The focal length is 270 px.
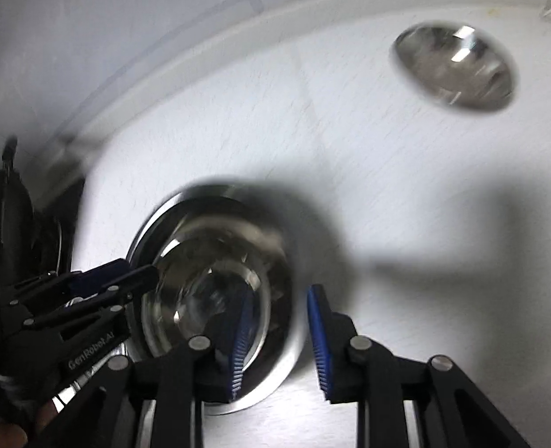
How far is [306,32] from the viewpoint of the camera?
1.001 feet

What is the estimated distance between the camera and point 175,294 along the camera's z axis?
219 mm

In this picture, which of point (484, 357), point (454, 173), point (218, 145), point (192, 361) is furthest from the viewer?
point (218, 145)

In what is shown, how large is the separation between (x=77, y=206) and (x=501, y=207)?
1.940 ft

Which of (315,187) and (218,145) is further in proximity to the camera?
(218,145)

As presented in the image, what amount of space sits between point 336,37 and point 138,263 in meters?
0.346

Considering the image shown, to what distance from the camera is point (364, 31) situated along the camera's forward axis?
0.890 ft

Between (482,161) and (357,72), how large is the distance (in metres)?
0.159

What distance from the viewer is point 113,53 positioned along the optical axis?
289 mm

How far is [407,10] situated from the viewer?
10.17 inches

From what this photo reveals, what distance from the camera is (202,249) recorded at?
221 millimetres

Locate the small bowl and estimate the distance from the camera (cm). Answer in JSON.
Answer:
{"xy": [454, 68], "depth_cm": 19.1}

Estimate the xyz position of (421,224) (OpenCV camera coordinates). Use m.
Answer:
(0.110, 0.001, 0.185)

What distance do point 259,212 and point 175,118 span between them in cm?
24.5

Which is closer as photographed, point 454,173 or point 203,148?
point 454,173

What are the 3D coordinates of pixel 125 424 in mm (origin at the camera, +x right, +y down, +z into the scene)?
(-39, 52, 48)

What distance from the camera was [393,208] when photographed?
198mm

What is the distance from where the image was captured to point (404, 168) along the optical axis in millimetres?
203
